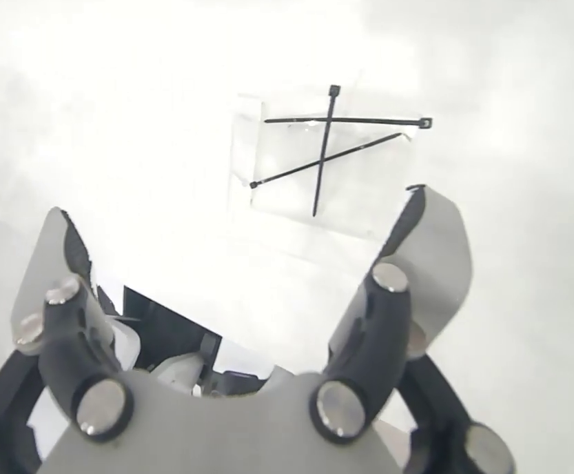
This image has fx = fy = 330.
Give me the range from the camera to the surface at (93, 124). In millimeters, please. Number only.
234
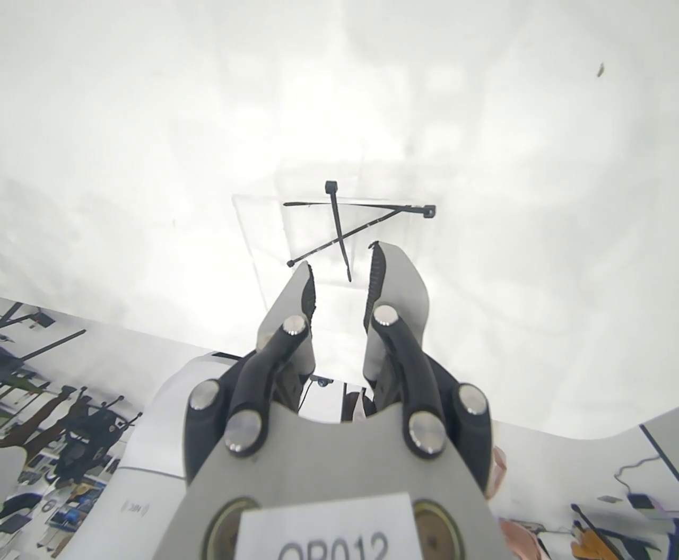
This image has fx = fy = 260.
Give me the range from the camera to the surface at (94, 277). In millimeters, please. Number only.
252
